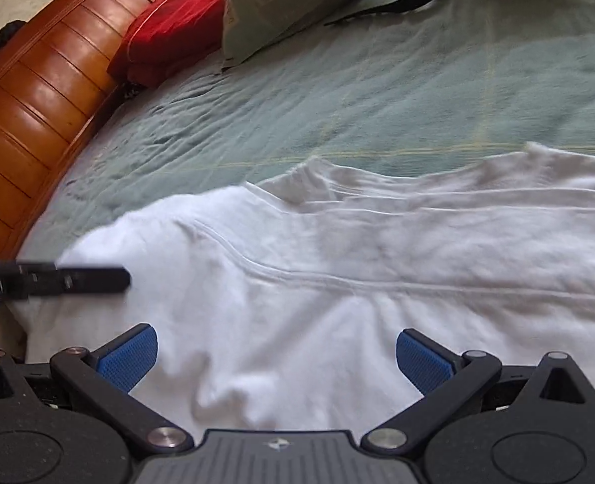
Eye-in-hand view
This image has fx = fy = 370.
### Identify the one closer to the camera: the point at (202, 64) or the point at (447, 181). Answer in a sentence.
It looks like the point at (447, 181) is nearer.

### Identify the one closer to the camera: the point at (490, 58) or the point at (309, 387). Answer in a sentence.
It looks like the point at (309, 387) is nearer.

### Identify the one closer to the camera: the point at (345, 362) or the point at (326, 236). Answer in a sentence.
It looks like the point at (345, 362) is nearer.

### Camera-to-point at (457, 112) range? [metres] Tell me briefly.
About 0.262 m from the camera.

### Work out how far the point at (345, 362) is from the point at (490, 58). [metres] Tell me briefly.
About 0.285 m.

